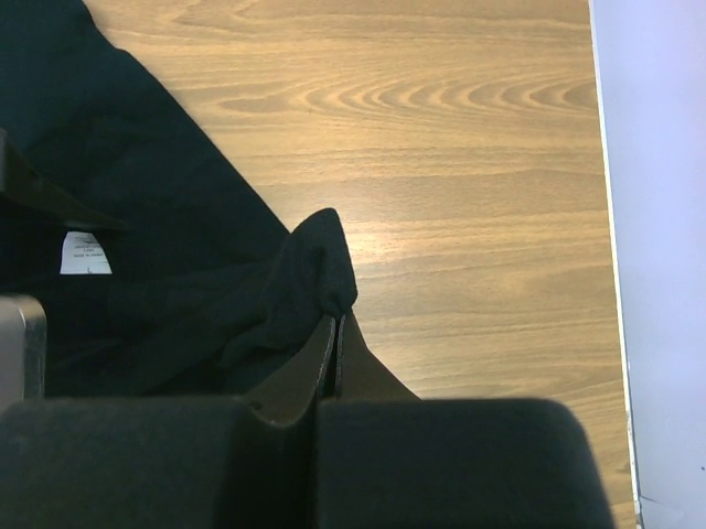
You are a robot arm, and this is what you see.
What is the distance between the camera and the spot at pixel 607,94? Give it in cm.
33.7
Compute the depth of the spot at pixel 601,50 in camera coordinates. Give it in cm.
33.8
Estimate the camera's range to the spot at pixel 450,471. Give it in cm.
3.0
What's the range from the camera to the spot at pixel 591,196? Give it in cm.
32.8
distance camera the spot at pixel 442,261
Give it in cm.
30.6
